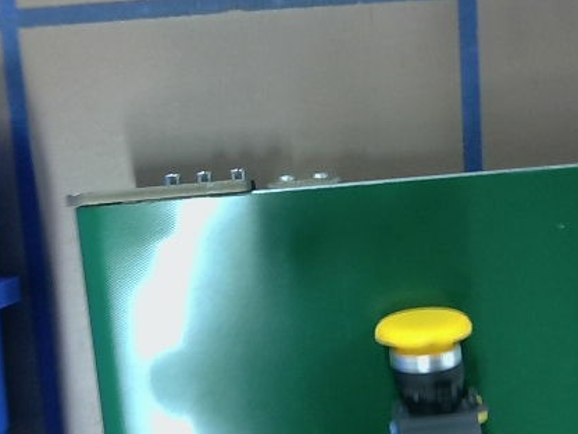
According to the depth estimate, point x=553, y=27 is 33.4 cm from the camera.
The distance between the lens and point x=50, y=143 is 34.9 cm.
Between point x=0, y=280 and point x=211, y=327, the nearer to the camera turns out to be point x=211, y=327.
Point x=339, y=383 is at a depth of 28.0 cm.
